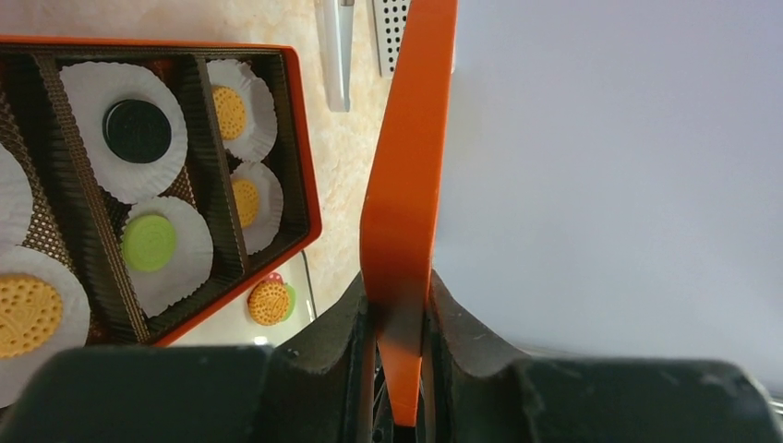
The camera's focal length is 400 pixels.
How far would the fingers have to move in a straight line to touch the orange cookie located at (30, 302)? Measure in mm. approximately 241 mm
